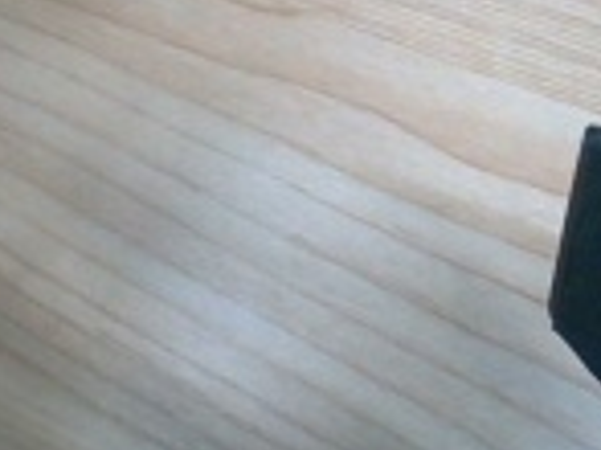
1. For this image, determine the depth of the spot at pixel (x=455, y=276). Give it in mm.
143 millimetres
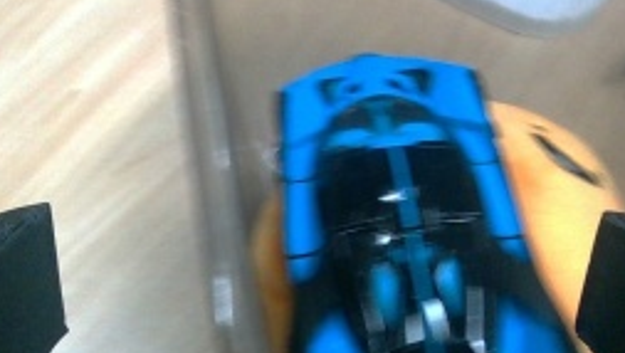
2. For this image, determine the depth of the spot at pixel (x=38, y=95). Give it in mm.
303 millimetres
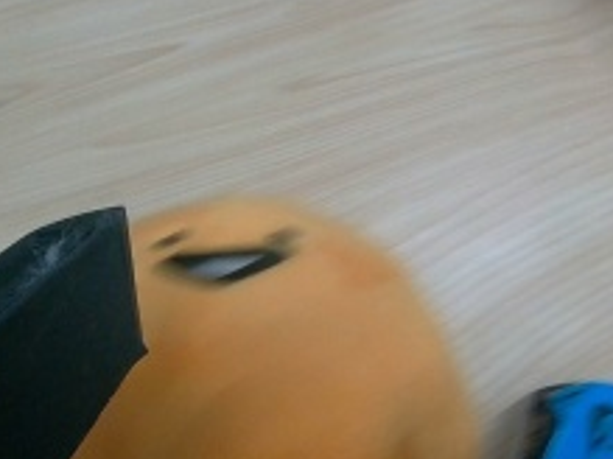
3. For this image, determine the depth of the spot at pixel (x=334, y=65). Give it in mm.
317 millimetres
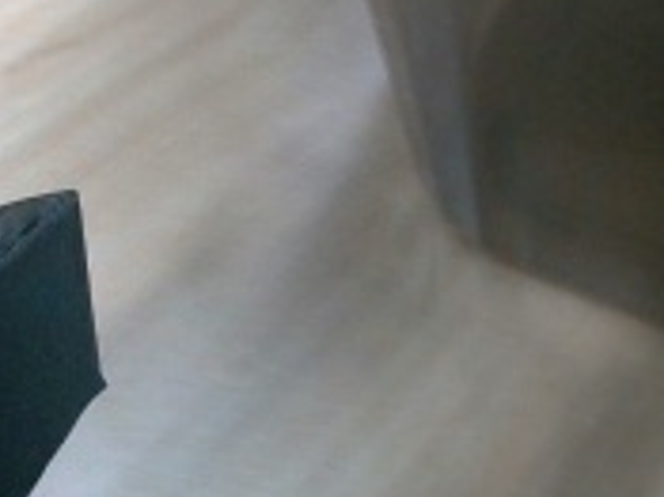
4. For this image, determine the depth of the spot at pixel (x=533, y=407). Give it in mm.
153 millimetres
